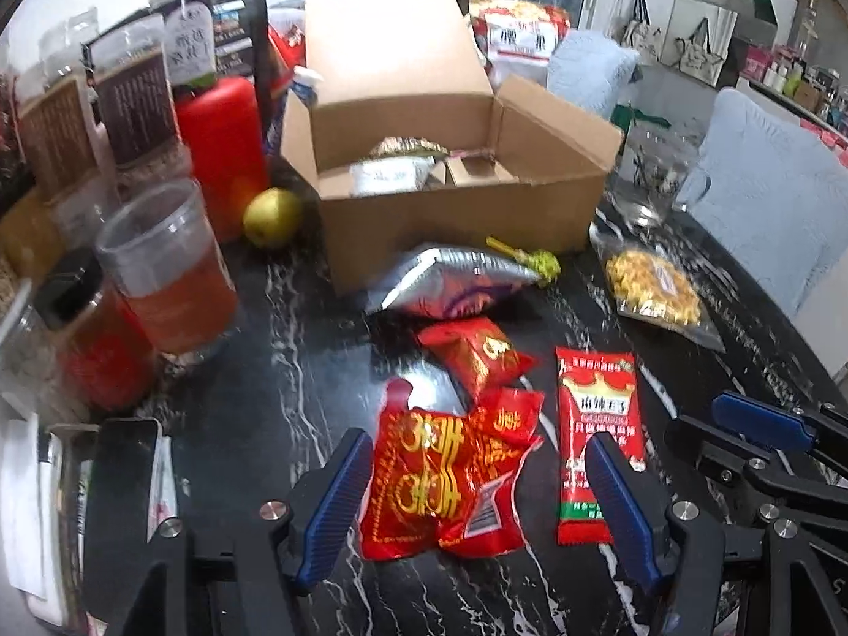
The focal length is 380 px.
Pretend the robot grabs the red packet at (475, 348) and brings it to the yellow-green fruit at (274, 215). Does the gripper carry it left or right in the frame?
left

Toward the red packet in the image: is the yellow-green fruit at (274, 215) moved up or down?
down

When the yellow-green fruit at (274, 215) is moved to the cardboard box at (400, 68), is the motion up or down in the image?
up

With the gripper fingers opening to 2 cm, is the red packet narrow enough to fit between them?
no

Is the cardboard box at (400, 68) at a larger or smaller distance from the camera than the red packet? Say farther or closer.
farther

